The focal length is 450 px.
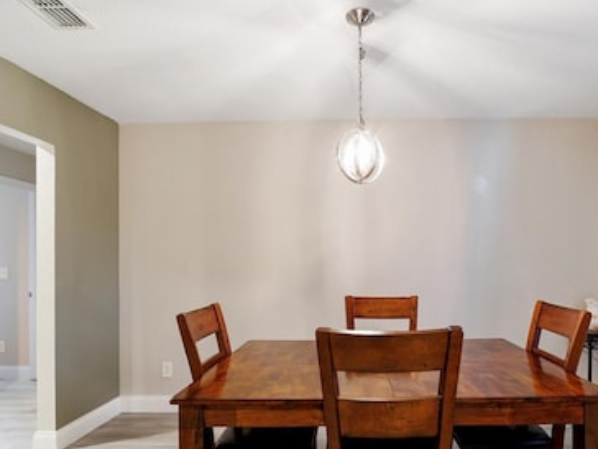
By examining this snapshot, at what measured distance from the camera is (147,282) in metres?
3.69

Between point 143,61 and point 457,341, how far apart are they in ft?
7.60

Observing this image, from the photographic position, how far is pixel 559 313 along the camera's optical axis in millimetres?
1769

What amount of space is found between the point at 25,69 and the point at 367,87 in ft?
6.49

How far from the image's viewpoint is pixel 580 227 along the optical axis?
10.5ft

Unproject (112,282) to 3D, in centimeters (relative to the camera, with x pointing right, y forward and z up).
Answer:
(-140, 363, -47)

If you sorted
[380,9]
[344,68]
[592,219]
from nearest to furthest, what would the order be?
[380,9]
[344,68]
[592,219]

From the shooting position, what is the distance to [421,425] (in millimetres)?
1217

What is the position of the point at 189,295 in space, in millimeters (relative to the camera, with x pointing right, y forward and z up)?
(-831, 3623, -575)

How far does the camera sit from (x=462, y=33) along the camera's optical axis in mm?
2179

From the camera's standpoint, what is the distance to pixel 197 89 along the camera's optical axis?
3.05 metres

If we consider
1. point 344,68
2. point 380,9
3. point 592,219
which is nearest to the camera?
point 380,9

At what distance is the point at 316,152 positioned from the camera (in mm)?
3547

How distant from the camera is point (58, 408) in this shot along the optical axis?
2936mm

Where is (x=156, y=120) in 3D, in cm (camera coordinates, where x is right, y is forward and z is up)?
(-106, 374, 77)

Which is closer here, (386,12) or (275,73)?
(386,12)

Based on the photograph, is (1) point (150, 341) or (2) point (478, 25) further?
(1) point (150, 341)

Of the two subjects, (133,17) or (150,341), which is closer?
(133,17)

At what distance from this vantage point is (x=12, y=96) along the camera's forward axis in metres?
2.78

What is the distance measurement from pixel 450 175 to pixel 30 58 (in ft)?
8.96

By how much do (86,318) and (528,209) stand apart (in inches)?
131

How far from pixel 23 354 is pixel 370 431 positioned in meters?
4.78

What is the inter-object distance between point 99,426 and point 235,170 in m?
2.13
